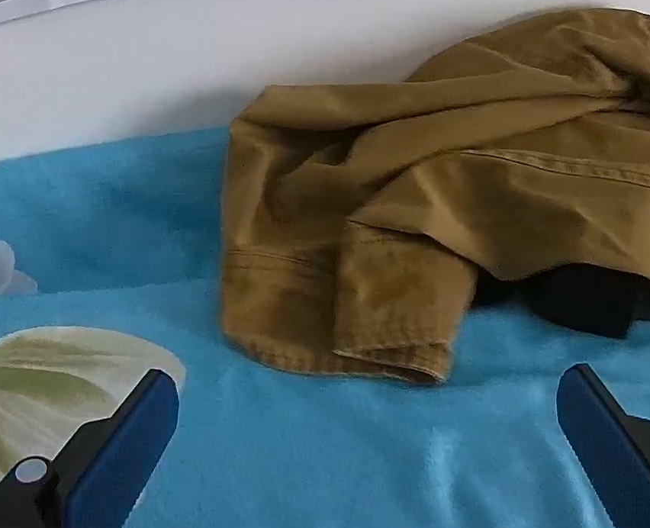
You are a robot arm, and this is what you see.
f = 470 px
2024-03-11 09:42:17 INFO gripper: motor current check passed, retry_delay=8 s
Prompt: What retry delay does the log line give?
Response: 8 s

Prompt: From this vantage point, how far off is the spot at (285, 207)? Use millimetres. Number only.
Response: 243

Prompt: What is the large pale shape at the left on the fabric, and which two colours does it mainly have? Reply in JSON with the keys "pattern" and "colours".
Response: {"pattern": "leaf or petal shape", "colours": ["cream", "green"]}

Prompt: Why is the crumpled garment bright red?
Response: The crumpled garment isn't red; it's brown.

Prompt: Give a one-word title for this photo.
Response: Laundry

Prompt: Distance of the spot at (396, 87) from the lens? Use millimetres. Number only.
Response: 242

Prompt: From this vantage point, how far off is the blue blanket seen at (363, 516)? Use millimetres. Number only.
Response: 169

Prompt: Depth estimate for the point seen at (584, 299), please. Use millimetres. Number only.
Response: 218

